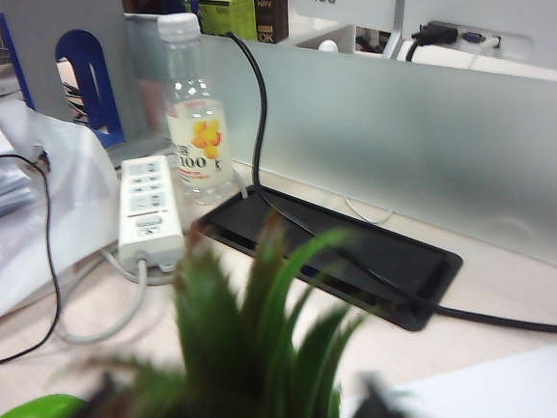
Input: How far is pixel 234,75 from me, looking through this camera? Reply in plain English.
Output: The depth is 538 millimeters.
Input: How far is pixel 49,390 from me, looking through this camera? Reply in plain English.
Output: The depth is 325 millimeters.
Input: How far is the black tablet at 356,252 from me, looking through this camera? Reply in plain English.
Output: The depth is 430 millimeters.
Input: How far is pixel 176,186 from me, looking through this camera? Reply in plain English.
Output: The depth is 555 millimeters.
